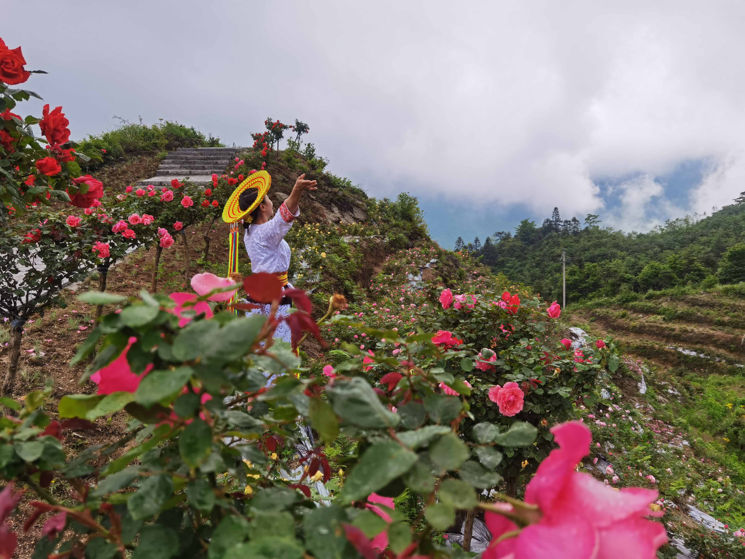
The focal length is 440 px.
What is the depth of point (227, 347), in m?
0.751
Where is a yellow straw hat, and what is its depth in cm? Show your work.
Pixel: (248, 183)
Opposite edges: (223, 220), (268, 173)
Span in pixels = √((268 − 223)² + (220 − 173)²) = 65 px
Actual span ≈ 47.3 cm
Depth = focal length × actual span ÷ span in pixels = 440 × 47.3 ÷ 65 = 320.2 cm
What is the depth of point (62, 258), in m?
2.524
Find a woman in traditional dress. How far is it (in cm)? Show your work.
Pixel: (267, 232)
Opposite edges: (260, 171), (279, 338)
Span in pixels = √((279 − 260)² + (338 − 171)²) = 168 px
Actual span ≈ 116.6 cm
Depth = focal length × actual span ÷ span in pixels = 440 × 116.6 ÷ 168 = 305.4 cm
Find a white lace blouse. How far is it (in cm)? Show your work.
Pixel: (270, 242)
Opposite edges: (259, 271), (284, 204)
Span in pixels = √((284 − 259)² + (271 − 204)²) = 72 px
Actual span ≈ 49.4 cm
Depth = focal length × actual span ÷ span in pixels = 440 × 49.4 ÷ 72 = 301.9 cm
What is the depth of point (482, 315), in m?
2.146
